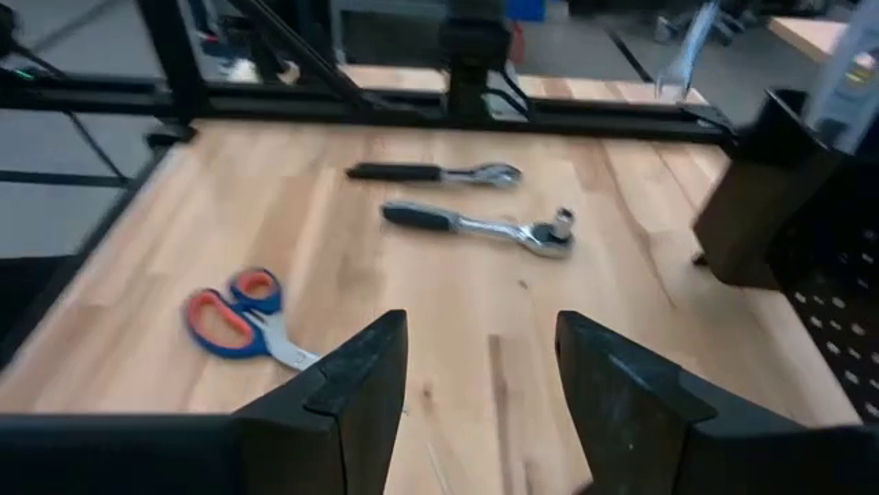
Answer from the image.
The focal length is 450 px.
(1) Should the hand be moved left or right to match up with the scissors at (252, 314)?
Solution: left
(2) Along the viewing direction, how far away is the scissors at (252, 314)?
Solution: 36.8 cm
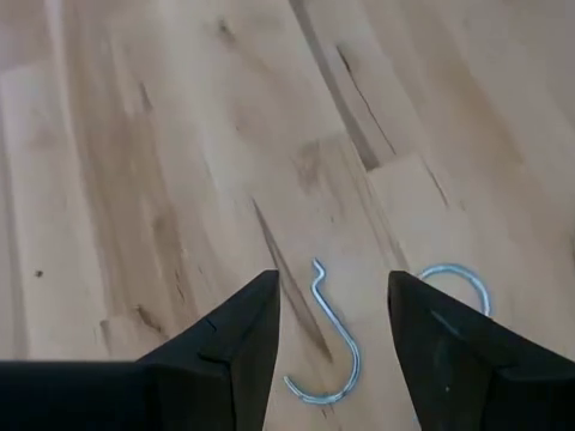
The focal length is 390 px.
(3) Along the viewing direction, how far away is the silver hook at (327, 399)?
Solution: 19.7 cm
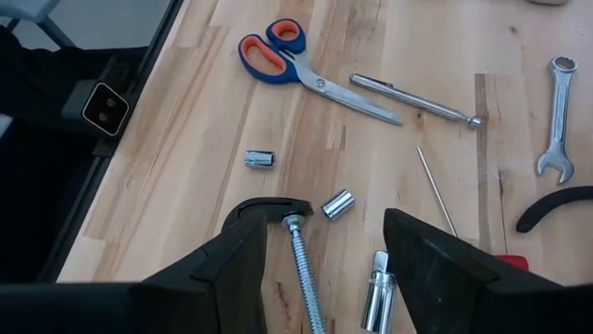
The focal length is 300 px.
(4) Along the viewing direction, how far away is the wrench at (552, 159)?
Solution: 24.8 cm
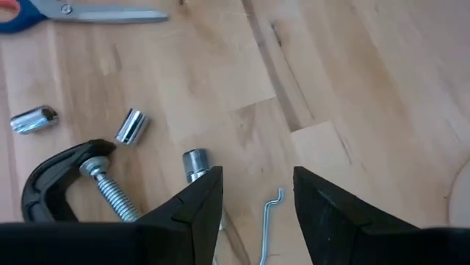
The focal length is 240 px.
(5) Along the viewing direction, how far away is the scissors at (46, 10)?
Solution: 21.3 cm
